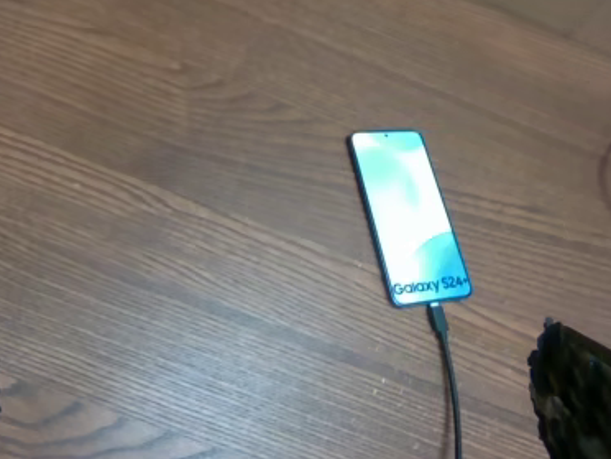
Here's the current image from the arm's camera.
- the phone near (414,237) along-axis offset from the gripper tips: 30.8 centimeters
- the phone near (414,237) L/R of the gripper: Right
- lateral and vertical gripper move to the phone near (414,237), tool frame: 14.0 centimeters to the right and 18.0 centimeters down
